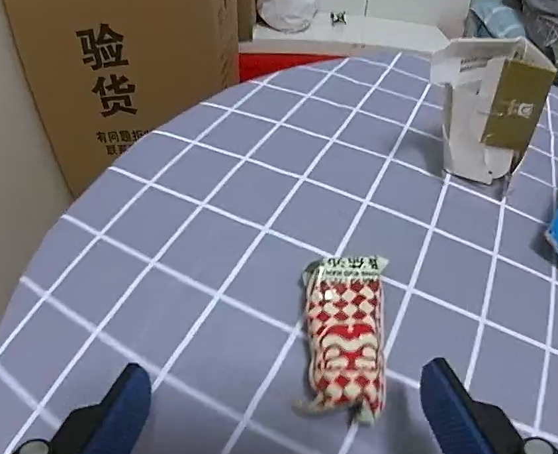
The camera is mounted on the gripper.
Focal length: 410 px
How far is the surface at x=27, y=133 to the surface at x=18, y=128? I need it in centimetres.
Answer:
3.7 cm
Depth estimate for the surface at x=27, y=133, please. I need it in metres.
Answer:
0.826 m
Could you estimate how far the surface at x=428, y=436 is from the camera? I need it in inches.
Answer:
4.7 in
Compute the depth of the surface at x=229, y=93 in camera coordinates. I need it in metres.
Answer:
0.261 m
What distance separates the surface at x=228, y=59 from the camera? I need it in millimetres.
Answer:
868 mm
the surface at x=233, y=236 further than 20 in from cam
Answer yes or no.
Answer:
no
